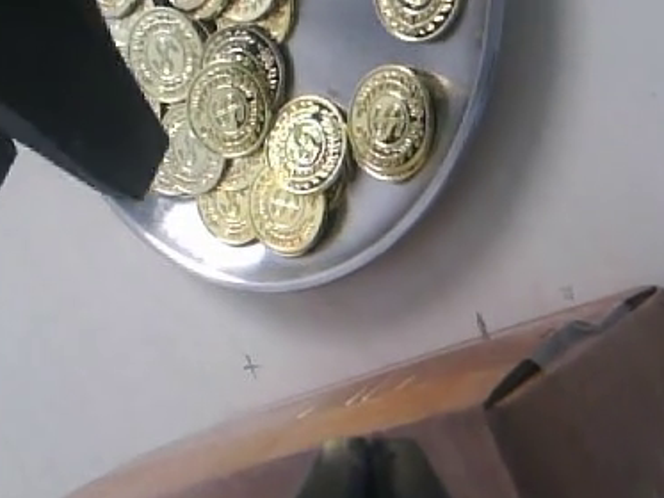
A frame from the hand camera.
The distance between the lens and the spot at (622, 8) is 23.7 cm.
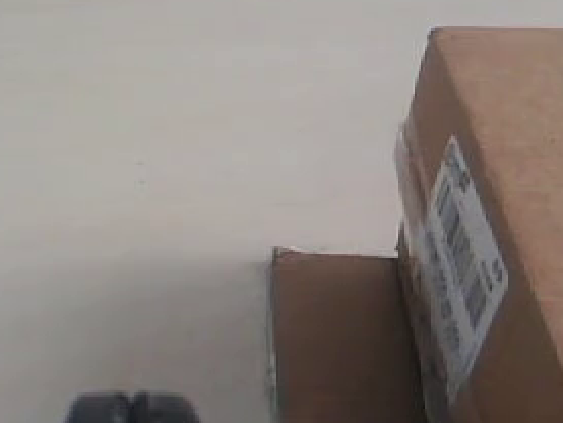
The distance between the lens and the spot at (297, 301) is 40.0 cm.
